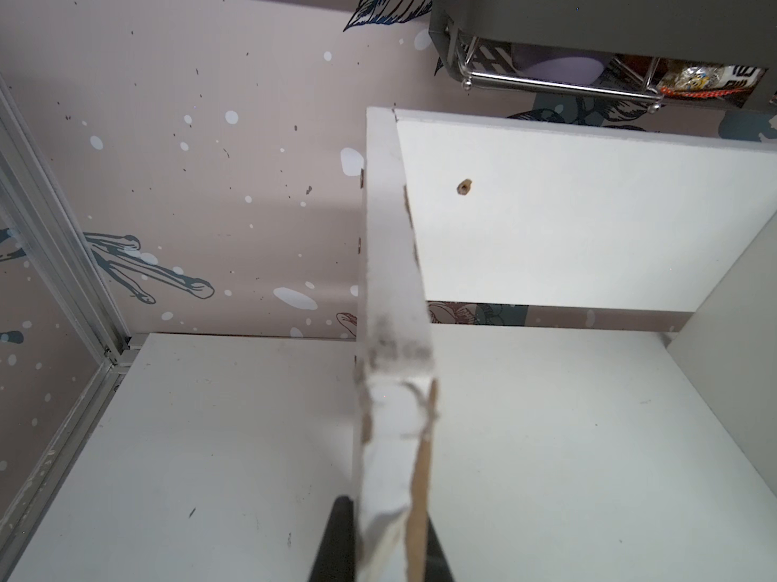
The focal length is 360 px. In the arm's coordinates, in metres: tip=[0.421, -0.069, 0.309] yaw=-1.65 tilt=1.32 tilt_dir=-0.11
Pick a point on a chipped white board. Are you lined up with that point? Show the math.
Chipped white board: at (598, 218)
Spot straight below the gripper: (385, 515)
Gap right in the image ≈ 0.091 m
Gap up in the image ≈ 0.105 m
Image right, in the arm's axes = (cos(yaw), sin(yaw)) = (cos(-1.65), sin(-1.65)) = (-0.079, -0.997)
Image up, in the arm's axes = (-sin(yaw), cos(yaw)) = (0.997, -0.079)
Move = gap right * image right + gap up * image up = 0.091 * (-0.079, -0.997) + 0.105 * (0.997, -0.079) = (0.097, -0.099) m
Goal = tip + move = (0.421, -0.069) + (0.097, -0.099) = (0.518, -0.168) m
Distance to move = sqrt(0.097^2 + (-0.099)^2) = 0.139 m
Lined up (within 0.02 m)? 0.139 >= 0.02, so no
